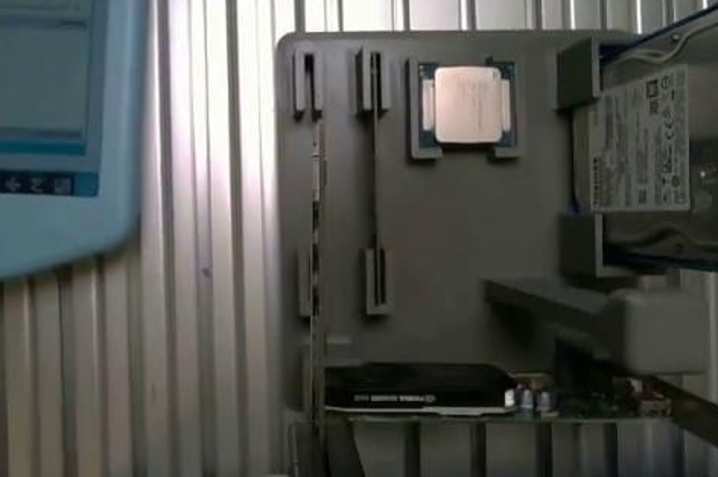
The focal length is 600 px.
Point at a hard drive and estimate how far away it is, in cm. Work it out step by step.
Position in the image: (667, 145)
Opposite edges: (666, 28), (666, 263)
Size in the image = 263 - 28 = 235 px
Real size ≈ 10.6 cm
Depth = focal length * real size / size in the image = 600 * 10.6 / 235 = 27.1 cm
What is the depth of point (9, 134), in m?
0.315
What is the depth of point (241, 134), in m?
0.351
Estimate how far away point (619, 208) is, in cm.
29.6
